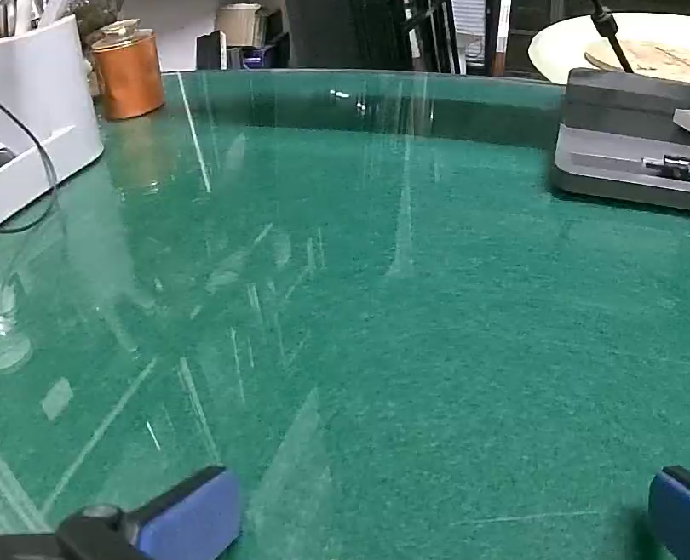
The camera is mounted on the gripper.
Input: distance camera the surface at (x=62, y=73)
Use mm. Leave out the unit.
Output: 327
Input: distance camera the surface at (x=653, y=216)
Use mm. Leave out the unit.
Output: 257
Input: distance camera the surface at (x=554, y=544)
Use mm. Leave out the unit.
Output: 137
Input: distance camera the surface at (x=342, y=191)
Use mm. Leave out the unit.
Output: 296
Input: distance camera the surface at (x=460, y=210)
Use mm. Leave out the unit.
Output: 272
